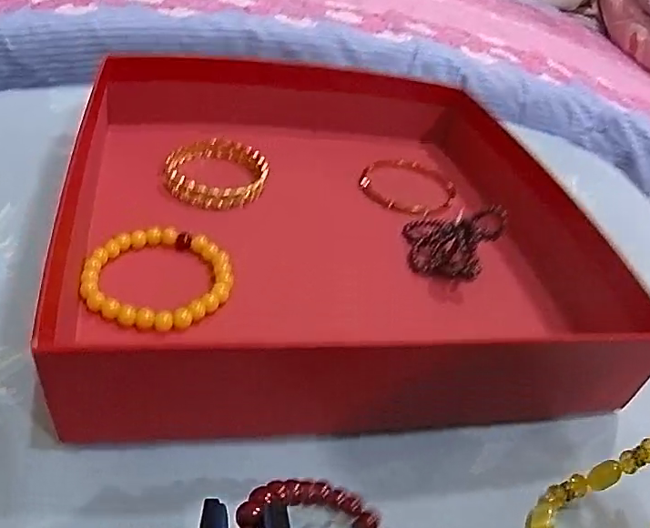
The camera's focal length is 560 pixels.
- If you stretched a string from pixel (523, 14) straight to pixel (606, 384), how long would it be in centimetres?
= 99.7
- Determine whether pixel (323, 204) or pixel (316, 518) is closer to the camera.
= pixel (316, 518)
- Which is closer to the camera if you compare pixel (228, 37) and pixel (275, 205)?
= pixel (275, 205)
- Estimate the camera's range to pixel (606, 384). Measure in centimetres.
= 20.8
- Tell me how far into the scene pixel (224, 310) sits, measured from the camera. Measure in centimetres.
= 22.4
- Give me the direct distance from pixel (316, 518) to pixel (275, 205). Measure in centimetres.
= 17.2
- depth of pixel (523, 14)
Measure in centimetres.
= 99.0
